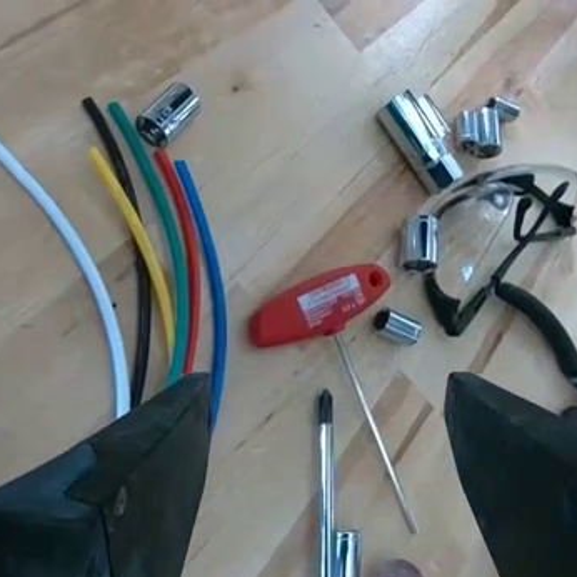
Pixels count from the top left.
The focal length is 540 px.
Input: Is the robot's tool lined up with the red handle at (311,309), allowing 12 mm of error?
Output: No
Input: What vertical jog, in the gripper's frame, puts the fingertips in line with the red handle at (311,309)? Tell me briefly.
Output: You'd move 26 mm down.
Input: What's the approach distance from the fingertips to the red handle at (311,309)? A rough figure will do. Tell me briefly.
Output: Approx. 123 mm.
